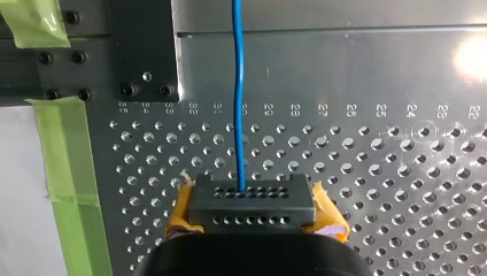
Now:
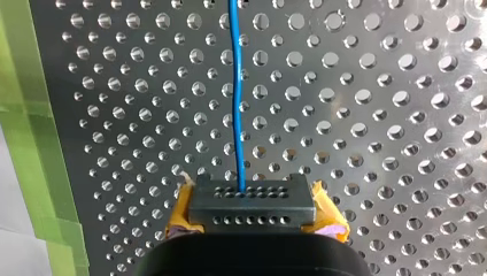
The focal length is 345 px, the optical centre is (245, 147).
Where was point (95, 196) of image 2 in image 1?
[131, 267]
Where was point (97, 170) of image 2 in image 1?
[134, 247]
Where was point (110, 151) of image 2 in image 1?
[147, 231]
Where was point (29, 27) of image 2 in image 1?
[85, 139]
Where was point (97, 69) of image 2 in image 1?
[139, 170]
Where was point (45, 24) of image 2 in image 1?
[99, 138]
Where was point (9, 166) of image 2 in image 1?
[57, 244]
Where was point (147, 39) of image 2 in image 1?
[181, 150]
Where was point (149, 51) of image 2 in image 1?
[183, 158]
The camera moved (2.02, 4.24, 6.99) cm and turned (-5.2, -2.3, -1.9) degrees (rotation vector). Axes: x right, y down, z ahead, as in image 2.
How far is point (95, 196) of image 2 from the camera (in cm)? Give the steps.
Same point in image 1: (131, 267)
Lens distortion: small
Without the rotation = (131, 267) rotated by (5.2, 2.3, 1.9) degrees = (146, 228)
Parallax in x = 146 - 95 = 51 px
Pixels from centre = 146 - 245 = -99 px
Depth = (focal length · move right - pixels from centre · move ahead) / parallax = (345 · 2.02 - (-99) · 6.99) / 51 = (696.9 - (-692.01)) / 51 = 1388.91 / 51 = 27.2 cm
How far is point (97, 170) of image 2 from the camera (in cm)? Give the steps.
Same point in image 1: (134, 247)
Lens distortion: small
Without the rotation = (134, 247) rotated by (5.2, 2.3, 1.9) degrees = (149, 210)
Parallax in x = 149 - 97 = 52 px
Pixels from centre = 149 - 245 = -96 px
Depth = (focal length · move right - pixels from centre · move ahead) / parallax = (345 · 2.02 - (-96) · 6.99) / 52 = (696.9 - (-671.04)) / 52 = 1367.94 / 52 = 26.3 cm
